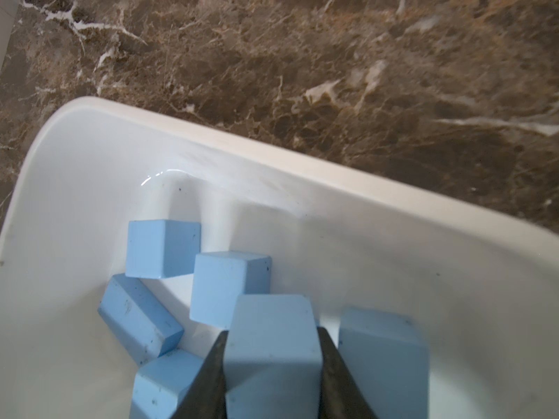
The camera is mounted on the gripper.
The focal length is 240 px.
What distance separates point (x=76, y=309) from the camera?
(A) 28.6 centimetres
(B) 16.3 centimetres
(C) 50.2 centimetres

B

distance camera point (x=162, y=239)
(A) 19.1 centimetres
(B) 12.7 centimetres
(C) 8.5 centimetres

B

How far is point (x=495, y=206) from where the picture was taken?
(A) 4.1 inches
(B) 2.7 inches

A

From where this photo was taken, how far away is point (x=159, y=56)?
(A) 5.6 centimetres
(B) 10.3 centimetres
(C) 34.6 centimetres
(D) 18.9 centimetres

D

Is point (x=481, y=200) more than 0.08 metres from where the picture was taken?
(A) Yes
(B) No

A

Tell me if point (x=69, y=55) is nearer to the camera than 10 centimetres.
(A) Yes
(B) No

B

